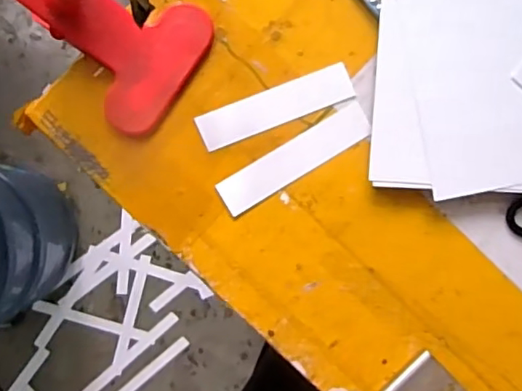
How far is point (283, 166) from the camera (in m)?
0.293
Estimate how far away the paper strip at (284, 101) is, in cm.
29.6
